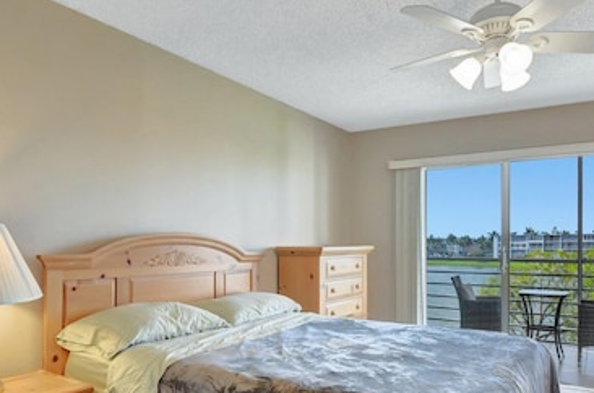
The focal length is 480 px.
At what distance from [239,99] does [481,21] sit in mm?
2143

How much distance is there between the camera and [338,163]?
520 centimetres

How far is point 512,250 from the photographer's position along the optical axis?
4.46 metres

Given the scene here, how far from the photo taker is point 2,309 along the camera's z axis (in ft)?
7.71

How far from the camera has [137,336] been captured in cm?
230

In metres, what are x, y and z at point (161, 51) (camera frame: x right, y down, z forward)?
(-0.87, -0.93, 3.26)

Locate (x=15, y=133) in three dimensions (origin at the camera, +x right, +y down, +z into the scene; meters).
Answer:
(-1.38, -0.30, 2.49)

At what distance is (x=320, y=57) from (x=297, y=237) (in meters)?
1.79

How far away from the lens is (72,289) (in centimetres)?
257

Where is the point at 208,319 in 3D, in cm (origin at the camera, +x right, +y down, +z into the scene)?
(-50, 71, 272)

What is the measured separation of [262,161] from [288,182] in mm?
405

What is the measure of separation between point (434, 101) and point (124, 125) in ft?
8.42

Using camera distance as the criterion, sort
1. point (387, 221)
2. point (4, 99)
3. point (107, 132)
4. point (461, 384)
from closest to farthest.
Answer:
point (461, 384) < point (4, 99) < point (107, 132) < point (387, 221)

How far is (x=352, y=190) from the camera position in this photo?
212 inches

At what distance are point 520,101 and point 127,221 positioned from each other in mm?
3364

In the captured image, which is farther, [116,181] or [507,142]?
[507,142]

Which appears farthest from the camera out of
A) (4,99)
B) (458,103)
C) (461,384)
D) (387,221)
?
(387,221)

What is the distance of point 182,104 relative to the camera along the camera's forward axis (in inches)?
134

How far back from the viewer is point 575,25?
267 centimetres

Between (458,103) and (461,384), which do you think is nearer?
(461,384)

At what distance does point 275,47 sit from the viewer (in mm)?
3139

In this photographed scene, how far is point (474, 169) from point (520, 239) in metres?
0.83

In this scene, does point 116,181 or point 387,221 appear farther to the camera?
point 387,221
